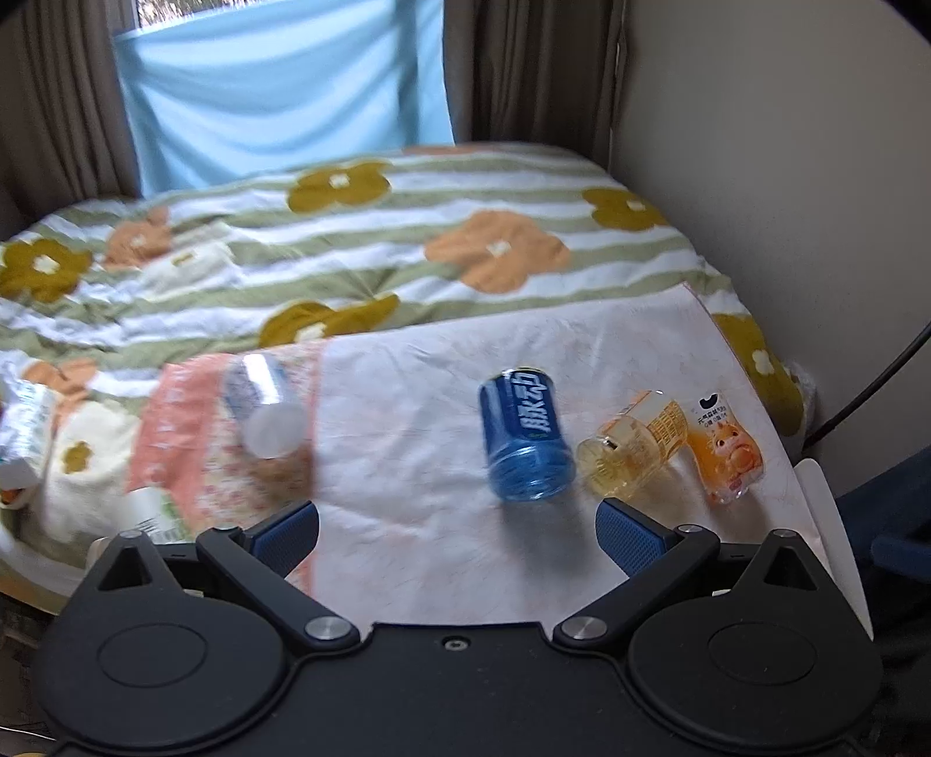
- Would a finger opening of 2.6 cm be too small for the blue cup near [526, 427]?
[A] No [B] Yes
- B
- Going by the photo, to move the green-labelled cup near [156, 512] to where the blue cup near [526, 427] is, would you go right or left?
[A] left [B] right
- B
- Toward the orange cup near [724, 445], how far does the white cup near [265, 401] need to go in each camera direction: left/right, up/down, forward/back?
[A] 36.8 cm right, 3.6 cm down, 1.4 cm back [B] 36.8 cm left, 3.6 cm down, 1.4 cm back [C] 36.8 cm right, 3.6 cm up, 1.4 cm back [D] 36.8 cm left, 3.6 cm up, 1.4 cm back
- A
